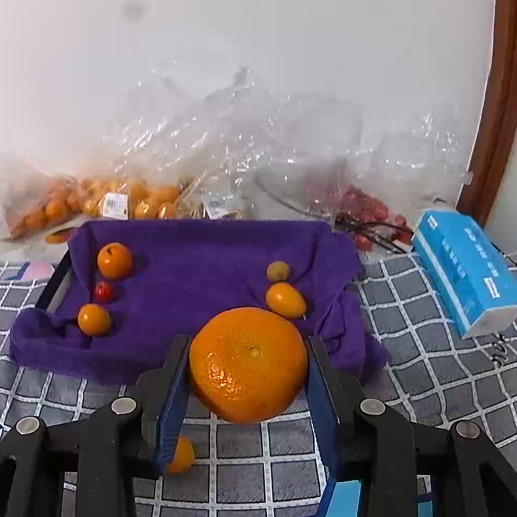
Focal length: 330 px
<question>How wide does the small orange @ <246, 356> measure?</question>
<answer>About 3.8 cm, judging by the image.</answer>
